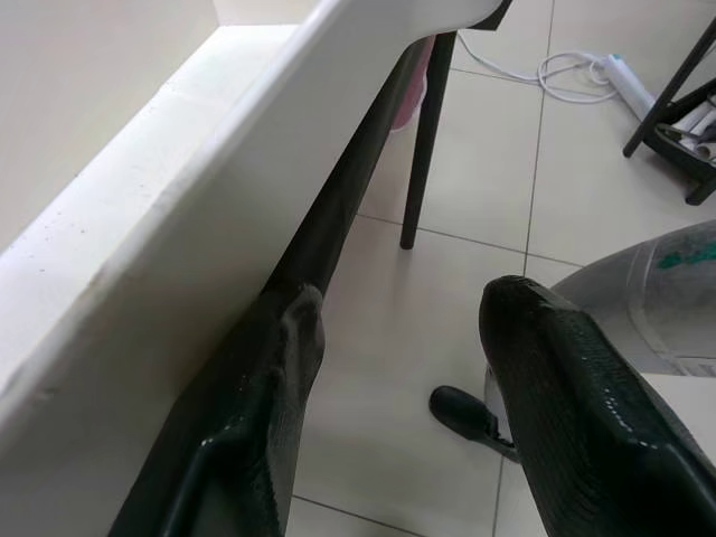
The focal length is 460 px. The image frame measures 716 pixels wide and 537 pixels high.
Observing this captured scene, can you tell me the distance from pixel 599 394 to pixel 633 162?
3.929 feet

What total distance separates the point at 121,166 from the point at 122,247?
5.64 inches

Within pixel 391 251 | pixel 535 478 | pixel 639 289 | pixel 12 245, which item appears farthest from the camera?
pixel 391 251

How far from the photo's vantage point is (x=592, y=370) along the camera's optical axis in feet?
0.208

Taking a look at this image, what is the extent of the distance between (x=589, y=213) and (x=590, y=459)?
1042 millimetres

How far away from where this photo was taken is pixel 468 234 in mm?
970

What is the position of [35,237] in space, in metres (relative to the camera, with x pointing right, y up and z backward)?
(-0.118, 0.011, -0.164)

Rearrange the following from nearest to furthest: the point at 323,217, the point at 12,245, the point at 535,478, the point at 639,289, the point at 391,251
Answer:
the point at 535,478 → the point at 323,217 → the point at 12,245 → the point at 639,289 → the point at 391,251

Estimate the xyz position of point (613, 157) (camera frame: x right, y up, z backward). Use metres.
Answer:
(0.602, 0.264, -1.076)

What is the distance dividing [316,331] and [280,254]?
0.71 inches

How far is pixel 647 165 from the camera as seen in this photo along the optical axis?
1.052 meters

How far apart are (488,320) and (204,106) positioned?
6.16 inches

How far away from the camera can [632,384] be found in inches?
2.40

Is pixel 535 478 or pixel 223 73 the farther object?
pixel 223 73

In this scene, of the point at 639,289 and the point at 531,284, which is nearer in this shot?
the point at 531,284

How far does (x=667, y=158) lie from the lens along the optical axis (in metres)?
1.006

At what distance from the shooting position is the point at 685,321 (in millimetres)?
254

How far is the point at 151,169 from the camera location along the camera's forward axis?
174 mm

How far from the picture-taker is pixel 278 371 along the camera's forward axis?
0.065m

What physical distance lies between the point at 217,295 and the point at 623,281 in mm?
297

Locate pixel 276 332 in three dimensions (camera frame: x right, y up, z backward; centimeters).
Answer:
(-1.3, -1.0, -7.0)

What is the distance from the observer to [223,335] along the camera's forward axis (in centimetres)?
7.8

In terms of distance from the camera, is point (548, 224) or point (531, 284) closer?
point (531, 284)
